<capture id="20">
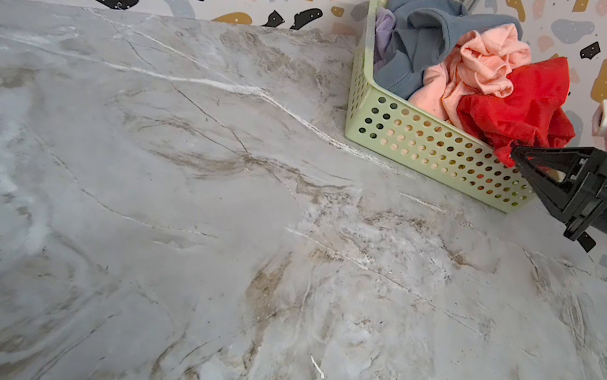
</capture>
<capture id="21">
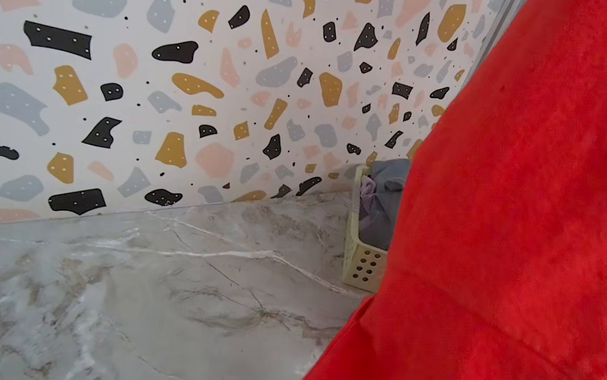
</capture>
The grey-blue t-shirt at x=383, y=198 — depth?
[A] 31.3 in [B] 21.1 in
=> B
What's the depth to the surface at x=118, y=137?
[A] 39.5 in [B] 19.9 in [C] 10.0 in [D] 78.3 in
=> B
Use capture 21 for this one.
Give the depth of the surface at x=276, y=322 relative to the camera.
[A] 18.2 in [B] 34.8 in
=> A
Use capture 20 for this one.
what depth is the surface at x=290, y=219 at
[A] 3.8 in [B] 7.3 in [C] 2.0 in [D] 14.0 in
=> D
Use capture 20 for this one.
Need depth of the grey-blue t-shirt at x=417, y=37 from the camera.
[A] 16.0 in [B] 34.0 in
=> A
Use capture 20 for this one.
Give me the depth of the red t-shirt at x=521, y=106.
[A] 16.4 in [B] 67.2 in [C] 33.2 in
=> A
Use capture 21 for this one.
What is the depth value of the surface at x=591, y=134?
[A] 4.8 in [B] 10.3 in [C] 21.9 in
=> A
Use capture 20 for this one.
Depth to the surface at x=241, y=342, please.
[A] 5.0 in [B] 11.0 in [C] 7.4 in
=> B
